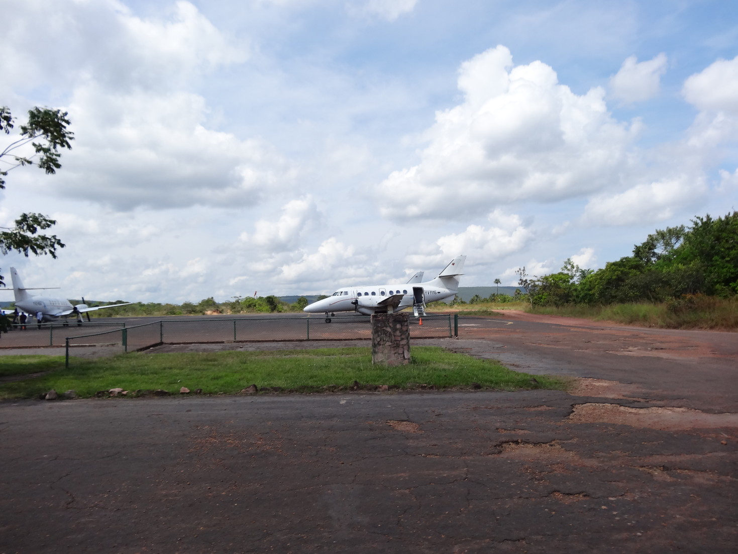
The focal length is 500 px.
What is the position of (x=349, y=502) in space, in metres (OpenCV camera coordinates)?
(-0.17, 2.02, 4.51)

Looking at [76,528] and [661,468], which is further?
[661,468]

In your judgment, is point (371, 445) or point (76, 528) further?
point (371, 445)

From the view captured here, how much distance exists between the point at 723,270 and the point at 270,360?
1116 inches

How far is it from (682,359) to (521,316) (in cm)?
2564

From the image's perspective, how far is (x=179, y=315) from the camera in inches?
2309

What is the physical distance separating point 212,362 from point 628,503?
11.5m

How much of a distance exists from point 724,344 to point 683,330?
7080mm

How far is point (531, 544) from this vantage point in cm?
370

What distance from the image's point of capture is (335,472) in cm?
527

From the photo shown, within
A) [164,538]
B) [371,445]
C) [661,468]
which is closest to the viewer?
[164,538]

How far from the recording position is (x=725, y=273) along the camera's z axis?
96.2ft

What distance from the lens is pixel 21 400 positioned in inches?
384

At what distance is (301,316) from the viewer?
145 feet

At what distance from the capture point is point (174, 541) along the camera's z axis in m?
3.87

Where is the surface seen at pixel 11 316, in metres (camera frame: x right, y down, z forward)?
(-25.66, 2.83, 36.06)

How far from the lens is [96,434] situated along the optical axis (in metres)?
6.93

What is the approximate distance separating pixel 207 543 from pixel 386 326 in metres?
8.39

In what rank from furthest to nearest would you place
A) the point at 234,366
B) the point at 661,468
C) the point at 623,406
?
the point at 234,366 > the point at 623,406 > the point at 661,468

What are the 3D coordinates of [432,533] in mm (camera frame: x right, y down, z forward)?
(496, 1991, 3910)

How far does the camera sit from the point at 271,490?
479 centimetres

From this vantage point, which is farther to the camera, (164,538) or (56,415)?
(56,415)

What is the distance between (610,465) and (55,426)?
750 centimetres
